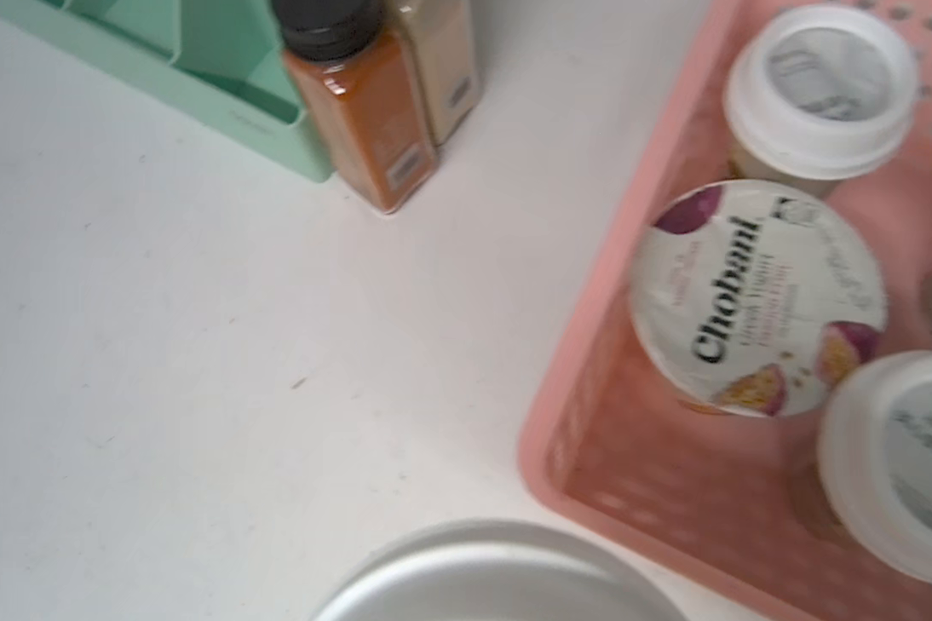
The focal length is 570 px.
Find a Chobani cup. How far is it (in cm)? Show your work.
Position in the image: (757, 293)
Opposite edges: (665, 376), (841, 218)
Apparent size = sqrt((841 - 665)^2 + (376 - 218)^2) = 237 px
Actual size: about 9.8 cm
Depth = focal length * actual size / apparent size = 570 * 9.8 / 237 = 23.6 cm
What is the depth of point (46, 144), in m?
0.340
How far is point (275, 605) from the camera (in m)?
0.258
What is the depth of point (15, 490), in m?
0.279
